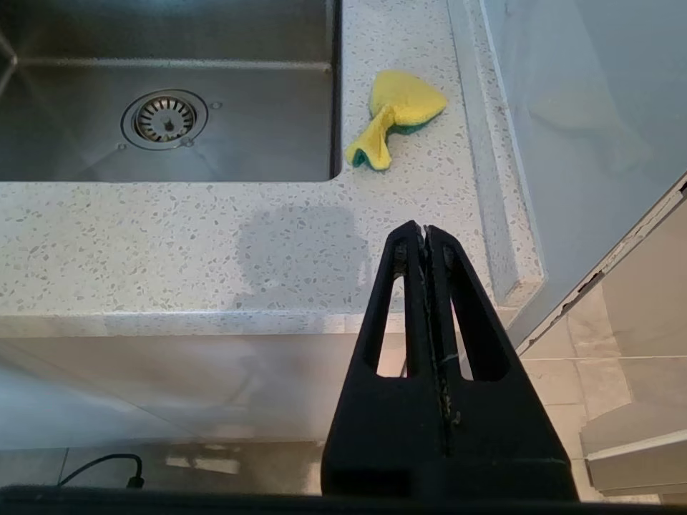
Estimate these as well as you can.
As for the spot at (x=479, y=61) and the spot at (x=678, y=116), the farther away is the spot at (x=479, y=61).
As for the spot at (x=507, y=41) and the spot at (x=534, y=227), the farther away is the spot at (x=507, y=41).
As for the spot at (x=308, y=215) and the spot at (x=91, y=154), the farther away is the spot at (x=91, y=154).
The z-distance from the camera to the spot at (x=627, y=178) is 18.6 centimeters.
